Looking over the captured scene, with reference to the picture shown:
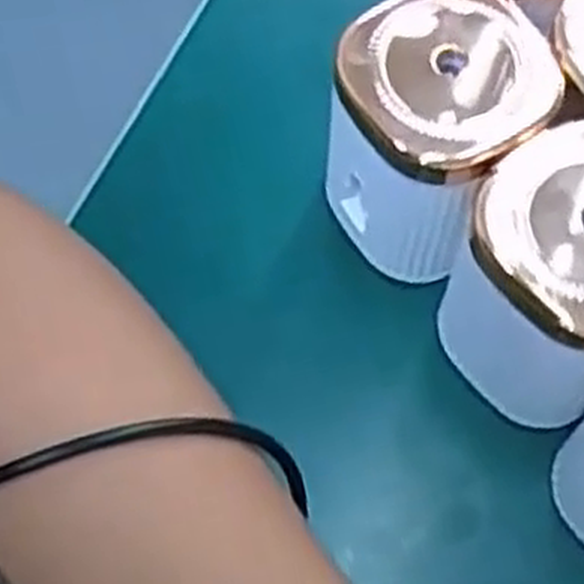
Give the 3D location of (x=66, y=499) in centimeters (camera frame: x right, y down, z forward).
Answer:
(-5.1, 4.7, 26.2)

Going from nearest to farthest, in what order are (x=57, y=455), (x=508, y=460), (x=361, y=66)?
(x=57, y=455) < (x=361, y=66) < (x=508, y=460)

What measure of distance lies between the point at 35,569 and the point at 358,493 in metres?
0.104

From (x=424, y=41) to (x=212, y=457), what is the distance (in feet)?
0.398

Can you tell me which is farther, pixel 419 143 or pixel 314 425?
pixel 314 425

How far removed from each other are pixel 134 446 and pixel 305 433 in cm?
8.6

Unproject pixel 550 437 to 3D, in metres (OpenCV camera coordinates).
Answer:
(0.075, 0.042, 0.322)

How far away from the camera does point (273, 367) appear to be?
1.114ft

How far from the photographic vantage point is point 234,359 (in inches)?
13.38

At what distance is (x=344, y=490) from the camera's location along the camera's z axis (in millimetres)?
336

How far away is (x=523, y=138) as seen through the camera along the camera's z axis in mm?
282

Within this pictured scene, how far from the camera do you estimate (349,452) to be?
0.336m

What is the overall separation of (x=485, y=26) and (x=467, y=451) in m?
0.123

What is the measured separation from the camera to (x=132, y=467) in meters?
0.262

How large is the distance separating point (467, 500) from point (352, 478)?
1.37 inches

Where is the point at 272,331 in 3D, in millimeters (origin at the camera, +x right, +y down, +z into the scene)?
(-6, 12, 340)

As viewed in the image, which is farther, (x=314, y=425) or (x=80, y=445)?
(x=314, y=425)

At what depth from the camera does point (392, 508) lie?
0.333 metres

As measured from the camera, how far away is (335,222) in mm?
348

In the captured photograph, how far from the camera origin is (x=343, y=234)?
347 millimetres

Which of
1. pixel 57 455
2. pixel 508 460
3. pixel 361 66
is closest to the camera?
pixel 57 455

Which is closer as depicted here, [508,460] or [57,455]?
[57,455]

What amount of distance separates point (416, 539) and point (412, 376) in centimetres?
4.8
